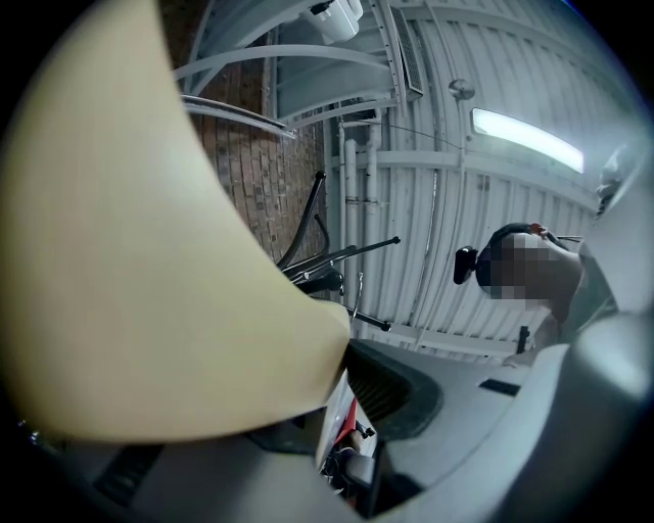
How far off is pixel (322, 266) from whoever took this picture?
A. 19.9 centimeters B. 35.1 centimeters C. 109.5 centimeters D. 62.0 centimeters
B.

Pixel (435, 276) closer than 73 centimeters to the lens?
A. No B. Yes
A.

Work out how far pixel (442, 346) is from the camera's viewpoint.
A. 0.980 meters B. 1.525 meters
B.

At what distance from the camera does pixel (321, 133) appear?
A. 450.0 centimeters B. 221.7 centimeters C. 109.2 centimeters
C.

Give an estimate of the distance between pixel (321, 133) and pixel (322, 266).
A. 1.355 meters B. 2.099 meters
A.

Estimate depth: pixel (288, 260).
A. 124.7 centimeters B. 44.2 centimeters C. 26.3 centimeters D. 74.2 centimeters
C.

